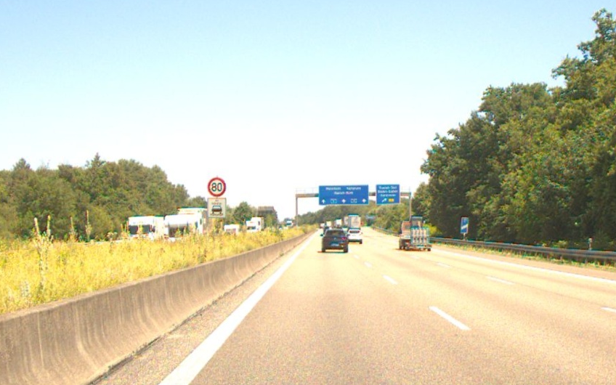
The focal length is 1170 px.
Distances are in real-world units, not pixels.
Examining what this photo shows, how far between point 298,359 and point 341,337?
3.49m

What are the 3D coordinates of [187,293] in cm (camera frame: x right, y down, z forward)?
(-229, 184, 2238)

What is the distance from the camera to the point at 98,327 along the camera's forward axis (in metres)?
13.1

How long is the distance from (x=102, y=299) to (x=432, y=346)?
5.36m

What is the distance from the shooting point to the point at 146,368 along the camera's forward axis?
1384cm

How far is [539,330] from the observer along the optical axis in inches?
765

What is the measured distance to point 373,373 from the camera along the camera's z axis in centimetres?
1331

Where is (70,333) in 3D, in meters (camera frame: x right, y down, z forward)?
(-2.35, 1.34, 11.67)

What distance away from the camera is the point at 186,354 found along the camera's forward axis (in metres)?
15.5

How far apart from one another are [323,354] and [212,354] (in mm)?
1467

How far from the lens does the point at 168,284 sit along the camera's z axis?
1975cm

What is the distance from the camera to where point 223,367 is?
13885mm

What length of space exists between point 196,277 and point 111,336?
10030mm

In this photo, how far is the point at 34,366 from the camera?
10.1 m

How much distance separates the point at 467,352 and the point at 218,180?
102ft

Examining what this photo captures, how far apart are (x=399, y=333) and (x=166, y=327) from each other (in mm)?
3861

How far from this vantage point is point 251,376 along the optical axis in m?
13.0

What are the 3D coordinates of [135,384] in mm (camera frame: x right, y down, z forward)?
(-1802, 1915, 12294)
